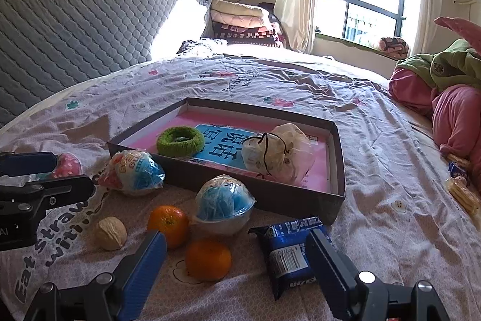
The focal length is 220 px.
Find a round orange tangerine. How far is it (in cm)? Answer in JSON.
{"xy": [208, 259], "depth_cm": 16.2}
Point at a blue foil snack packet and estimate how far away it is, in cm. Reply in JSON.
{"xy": [288, 255], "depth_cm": 16.2}
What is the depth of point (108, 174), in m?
0.209
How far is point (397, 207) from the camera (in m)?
0.236
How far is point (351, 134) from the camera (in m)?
0.403
